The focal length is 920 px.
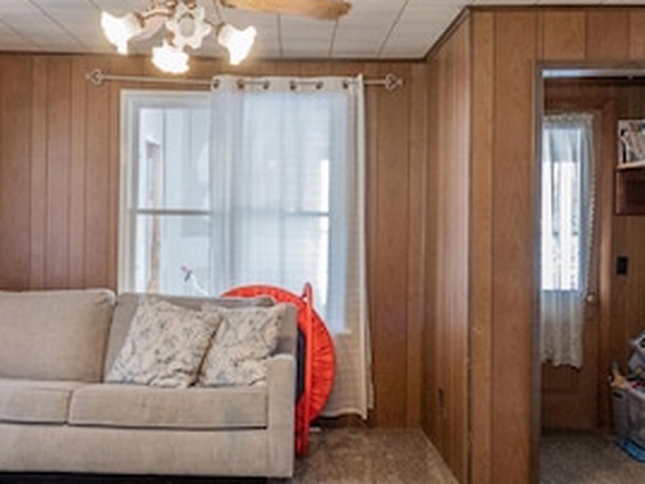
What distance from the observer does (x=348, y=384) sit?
19.1ft

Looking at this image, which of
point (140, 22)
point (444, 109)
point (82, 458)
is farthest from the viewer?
point (444, 109)

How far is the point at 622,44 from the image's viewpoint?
15.3 feet

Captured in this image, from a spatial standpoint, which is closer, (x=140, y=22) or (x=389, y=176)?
(x=140, y=22)

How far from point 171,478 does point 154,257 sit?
6.02ft

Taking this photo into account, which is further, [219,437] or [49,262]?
[49,262]

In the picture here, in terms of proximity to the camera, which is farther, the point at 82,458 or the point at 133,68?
the point at 133,68

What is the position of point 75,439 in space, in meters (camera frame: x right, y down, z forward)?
(-1.19, 0.95, 4.31)

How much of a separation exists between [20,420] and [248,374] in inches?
44.3

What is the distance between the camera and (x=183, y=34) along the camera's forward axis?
3370mm

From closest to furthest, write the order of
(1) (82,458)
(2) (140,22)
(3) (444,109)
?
(2) (140,22) < (1) (82,458) < (3) (444,109)

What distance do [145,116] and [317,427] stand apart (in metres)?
2.30

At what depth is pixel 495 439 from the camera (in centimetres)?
446

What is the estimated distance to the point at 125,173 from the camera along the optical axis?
19.7 ft

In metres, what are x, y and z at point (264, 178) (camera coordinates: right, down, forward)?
(-0.37, -0.39, 5.94)

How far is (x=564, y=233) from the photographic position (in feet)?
20.2

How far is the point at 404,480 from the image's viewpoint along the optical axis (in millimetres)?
4635

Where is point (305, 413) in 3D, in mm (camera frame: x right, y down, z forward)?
(-95, 960, 5088)

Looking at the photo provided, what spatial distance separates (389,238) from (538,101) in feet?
5.40

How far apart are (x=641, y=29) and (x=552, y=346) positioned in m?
2.26

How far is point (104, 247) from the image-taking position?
19.5 ft

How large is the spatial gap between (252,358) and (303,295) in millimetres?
1130

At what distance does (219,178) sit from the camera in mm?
5899
